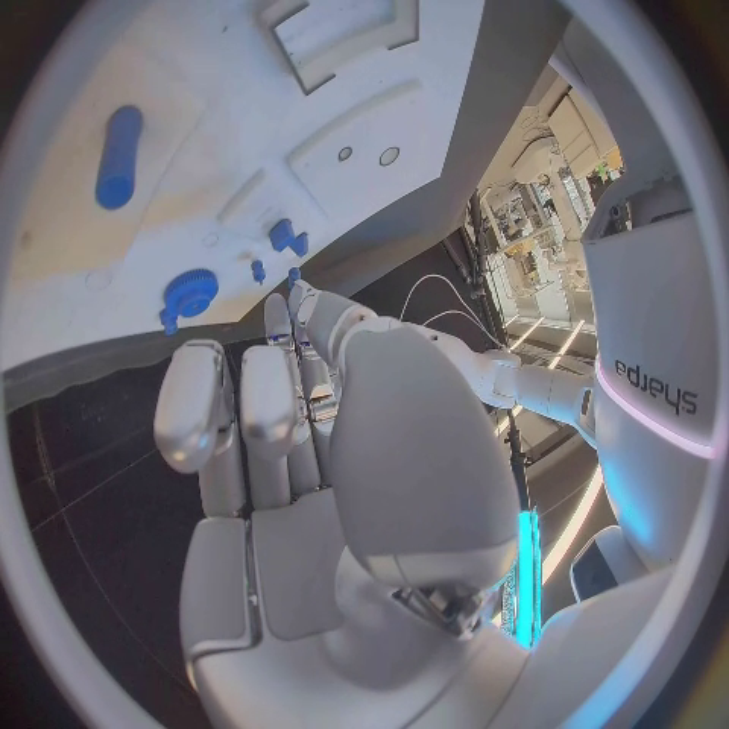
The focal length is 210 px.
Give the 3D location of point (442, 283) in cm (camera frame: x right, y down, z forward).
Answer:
(30.8, -23.5, 68.9)

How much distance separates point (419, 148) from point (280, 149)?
14.6cm

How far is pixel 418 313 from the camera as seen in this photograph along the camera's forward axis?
72.0 cm

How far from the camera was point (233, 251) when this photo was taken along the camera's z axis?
177mm

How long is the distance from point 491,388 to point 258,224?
18.62 inches

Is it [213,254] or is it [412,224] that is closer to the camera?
[213,254]

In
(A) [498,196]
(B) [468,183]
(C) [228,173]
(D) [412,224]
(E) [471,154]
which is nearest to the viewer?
(C) [228,173]

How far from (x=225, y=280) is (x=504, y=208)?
335.1 centimetres

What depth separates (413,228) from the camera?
1.312ft

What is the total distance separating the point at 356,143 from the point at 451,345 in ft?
0.98

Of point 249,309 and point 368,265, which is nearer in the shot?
point 249,309

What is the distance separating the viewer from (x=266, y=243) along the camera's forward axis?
0.20 m

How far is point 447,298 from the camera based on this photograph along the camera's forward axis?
69.6 centimetres

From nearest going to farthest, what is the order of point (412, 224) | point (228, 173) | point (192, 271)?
point (228, 173), point (192, 271), point (412, 224)

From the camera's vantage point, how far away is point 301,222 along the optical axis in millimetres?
195

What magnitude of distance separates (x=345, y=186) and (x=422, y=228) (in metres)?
0.32

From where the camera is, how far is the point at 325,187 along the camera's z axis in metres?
0.16

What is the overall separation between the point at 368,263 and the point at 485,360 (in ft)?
1.09

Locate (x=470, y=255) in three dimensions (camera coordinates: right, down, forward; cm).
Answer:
(41.4, -32.0, 65.3)

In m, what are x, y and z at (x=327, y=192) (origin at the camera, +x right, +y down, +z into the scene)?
(-0.030, -0.133, 0.171)

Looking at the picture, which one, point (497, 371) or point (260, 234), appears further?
point (497, 371)

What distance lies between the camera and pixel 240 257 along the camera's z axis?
194mm

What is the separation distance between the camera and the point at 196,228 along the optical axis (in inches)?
4.79
